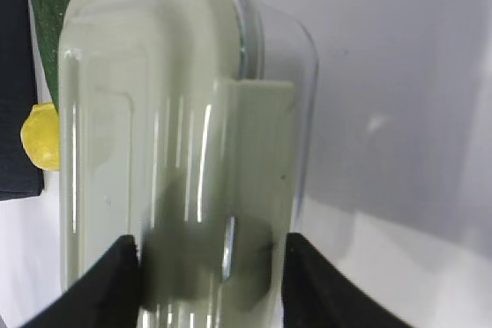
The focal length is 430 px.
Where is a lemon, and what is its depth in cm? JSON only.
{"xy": [40, 129], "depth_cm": 26.2}
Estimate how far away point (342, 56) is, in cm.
13.8
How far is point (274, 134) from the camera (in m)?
0.100
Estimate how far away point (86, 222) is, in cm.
15.0
